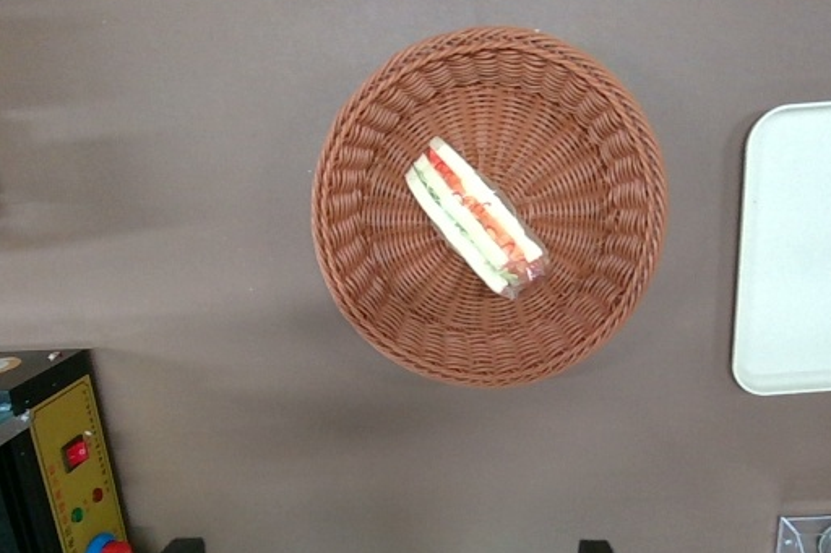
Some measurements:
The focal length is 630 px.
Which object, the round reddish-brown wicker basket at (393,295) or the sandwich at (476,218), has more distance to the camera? The round reddish-brown wicker basket.
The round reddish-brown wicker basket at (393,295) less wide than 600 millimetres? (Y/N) Y.
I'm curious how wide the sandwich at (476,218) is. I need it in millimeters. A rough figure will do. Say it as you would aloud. Fifty-two millimetres.
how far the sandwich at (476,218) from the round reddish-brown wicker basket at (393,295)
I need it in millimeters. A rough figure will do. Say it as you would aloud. One hundred thirty-five millimetres.
